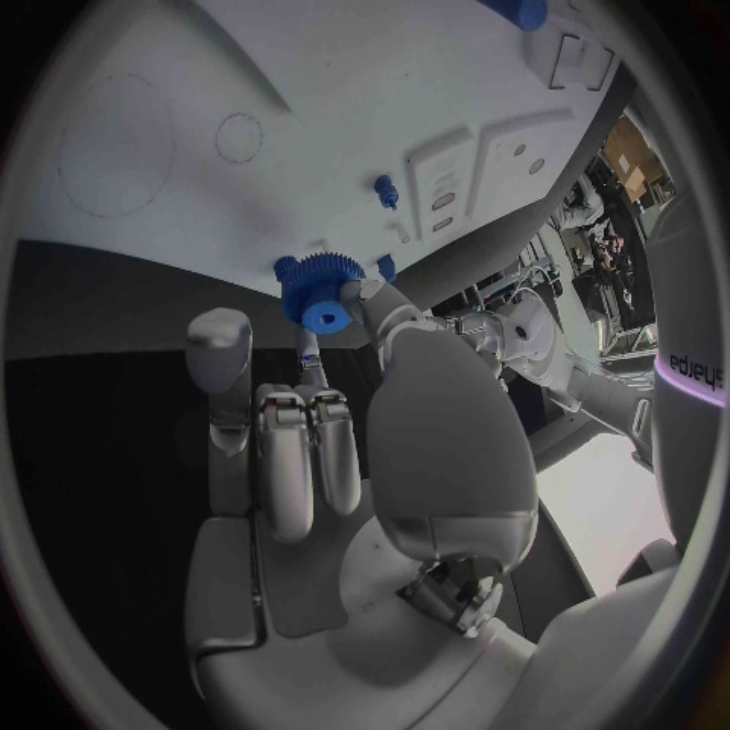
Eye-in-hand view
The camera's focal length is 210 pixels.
Estimate how far point (x=405, y=166) lies from point (x=523, y=236) in the physical scene. Report lengths in millimetres. -> approximately 420 millimetres
Estimate how far point (x=490, y=230) lies from point (x=303, y=189) in the physical scene. Report lengths in millimetres. -> approximately 316 millimetres
Estimate how far point (x=472, y=233) lies from point (x=376, y=256) in the physical scene. Report lengths in millimetres. -> approximately 171 millimetres
How far away does point (x=490, y=230) sit from the point where this was shot? Report lengths in millimetres. -> approximately 274 millimetres
Estimate the distance from the camera to point (x=303, y=189). Report lengths in millimetres. -> approximately 112 millimetres
